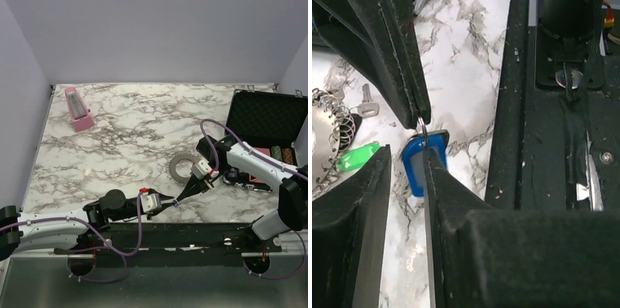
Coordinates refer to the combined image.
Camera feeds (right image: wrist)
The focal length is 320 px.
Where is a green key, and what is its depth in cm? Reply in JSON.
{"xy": [358, 157], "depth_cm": 32.9}
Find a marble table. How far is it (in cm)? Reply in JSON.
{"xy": [467, 39], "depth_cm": 42.1}
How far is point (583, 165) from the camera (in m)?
0.294
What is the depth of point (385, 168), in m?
0.119
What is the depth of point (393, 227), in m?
0.285
